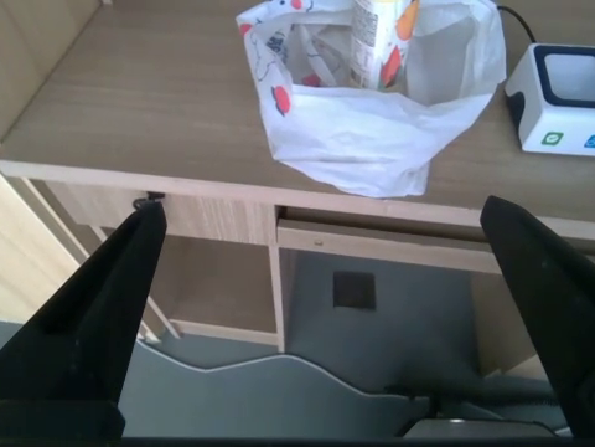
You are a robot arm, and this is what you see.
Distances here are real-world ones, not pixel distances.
point (148,71) → point (581,94) length: 51 cm.
proximity winner point (524,409) vs the bag near (371,106): The bag near (371,106).
farther item, point (581,94) vs point (234,291): Point (234,291).
